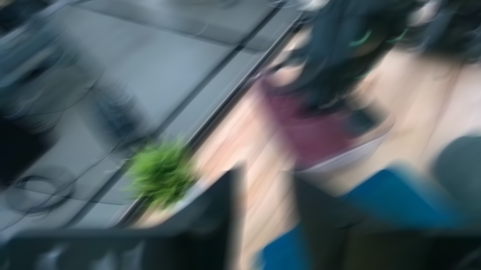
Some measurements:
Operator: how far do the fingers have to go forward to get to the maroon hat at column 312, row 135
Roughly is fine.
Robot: ~28 centimeters
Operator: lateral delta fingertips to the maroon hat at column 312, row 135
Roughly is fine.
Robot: right 10 centimeters
